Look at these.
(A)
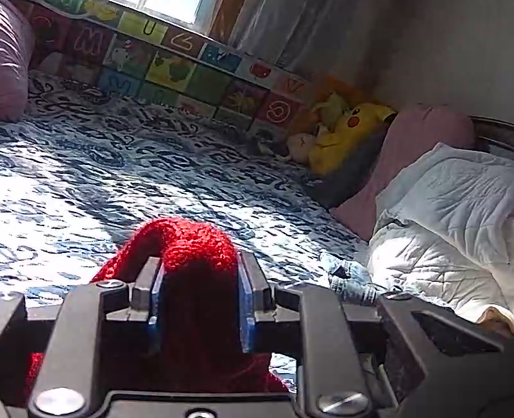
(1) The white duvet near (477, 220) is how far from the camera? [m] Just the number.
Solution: 1.05
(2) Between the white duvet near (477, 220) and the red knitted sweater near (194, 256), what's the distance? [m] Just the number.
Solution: 1.06
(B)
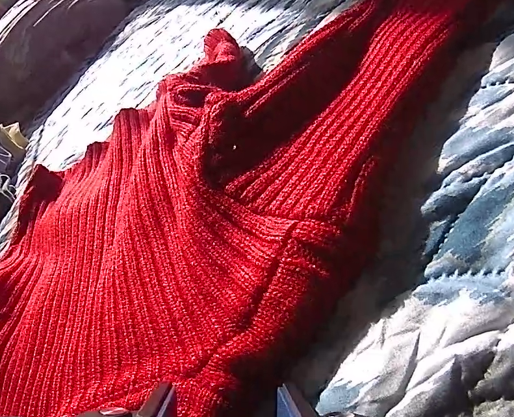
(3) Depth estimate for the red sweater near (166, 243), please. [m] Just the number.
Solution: 0.21
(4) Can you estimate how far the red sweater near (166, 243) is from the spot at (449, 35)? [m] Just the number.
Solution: 0.17
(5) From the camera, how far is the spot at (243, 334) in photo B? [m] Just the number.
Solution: 0.15
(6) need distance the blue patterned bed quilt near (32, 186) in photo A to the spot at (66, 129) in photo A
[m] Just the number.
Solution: 0.49
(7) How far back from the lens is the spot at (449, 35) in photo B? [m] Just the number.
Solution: 0.21
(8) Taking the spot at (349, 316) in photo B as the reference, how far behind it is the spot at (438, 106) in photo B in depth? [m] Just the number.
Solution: 0.04
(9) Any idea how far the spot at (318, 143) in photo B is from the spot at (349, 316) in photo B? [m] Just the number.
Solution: 0.08
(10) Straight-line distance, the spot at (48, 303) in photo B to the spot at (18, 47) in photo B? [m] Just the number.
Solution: 1.24
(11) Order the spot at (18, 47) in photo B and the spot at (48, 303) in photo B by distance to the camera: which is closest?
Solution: spot at (48, 303) in photo B
